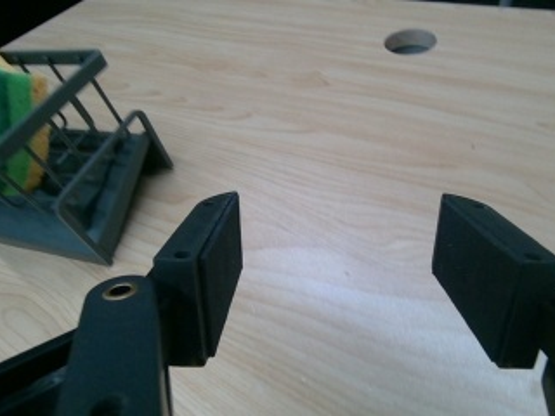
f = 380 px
Say the depth of the table at <410, 40>. In m, please. A rough figure will do.

0.38 m

So how far away from us is the spot at pixel <32, 285> in this picture, in m? A rough figure will do.

0.27 m

Is the spot at pixel <377, 383> located more distant from the camera compared to the spot at pixel <552, 118>? Yes or no?

No

